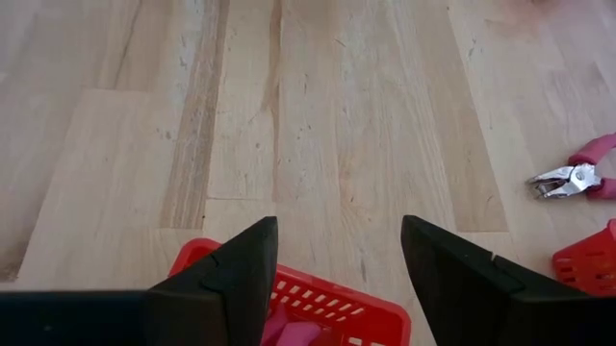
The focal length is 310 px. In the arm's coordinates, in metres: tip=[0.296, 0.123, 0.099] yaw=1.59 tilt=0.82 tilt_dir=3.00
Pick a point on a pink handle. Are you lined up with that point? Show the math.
Pink handle: at (600, 145)
Where the gripper would land if lowered vertically: (299, 270)
Gap right in the image ≈ 0.276 m
Gap up in the image ≈ 0.117 m
Image right, in the arm's axes = (cos(yaw), sin(yaw)) = (cos(1.59), sin(1.59)) = (-0.019, 1.000)
Image up, in the arm's axes = (-sin(yaw), cos(yaw)) = (-1.000, -0.019)
Move = gap right × image right + gap up × image up = 0.276 × (-0.019, 1.000) + 0.117 × (-1.000, -0.019) = (-0.122, 0.274) m
New position = tip + move = (0.296, 0.123) + (-0.122, 0.274) = (0.174, 0.397) m
Length of the move = √((-0.122)² + 0.274²) = 0.300 m
Lined up (within 0.02 m)? 0.300 ≥ 0.02, so no
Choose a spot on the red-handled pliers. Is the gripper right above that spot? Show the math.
Red-handled pliers: at (572, 179)
Where the gripper would land if lowered vertically: (299, 270)
Gap right in the image ≈ 0.233 m
Gap up in the image ≈ 0.080 m
Image right, in the arm's axes = (cos(yaw), sin(yaw)) = (cos(1.59), sin(1.59)) = (-0.019, 1.000)
Image up, in the arm's axes = (-sin(yaw), cos(yaw)) = (-1.000, -0.019)
Move = gap right × image right + gap up × image up = 0.233 × (-0.019, 1.000) + 0.080 × (-1.000, -0.019) = (-0.084, 0.231) m
New position = tip + move = (0.296, 0.123) + (-0.084, 0.231) = (0.212, 0.354) m
Length of the move = √((-0.084)² + 0.231²) = 0.246 m
Lined up (within 0.02 m)? 0.246 ≥ 0.02, so no
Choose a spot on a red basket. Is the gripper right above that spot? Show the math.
Red basket: at (362, 320)
Where the gripper would land if lowered vertically: (299, 270)
Gap right in the image ≈ 0.029 m
Gap up in the image ≈ -0.030 m
Image right, in the arm's axes = (cos(yaw), sin(yaw)) = (cos(1.59), sin(1.59)) = (-0.019, 1.000)
Image up, in the arm's axes = (-sin(yaw), cos(yaw)) = (-1.000, -0.019)
Move = gap right × image right + gap up × image up = 0.029 × (-0.019, 1.000) + (-0.030) × (-1.000, -0.019) = (0.029, 0.030) m
New position = tip + move = (0.296, 0.123) + (0.029, 0.030) = (0.325, 0.153) m
Length of the move = √(0.029² + 0.030²) = 0.042 m
Lined up (within 0.02 m)? 0.042 ≥ 0.02, so no
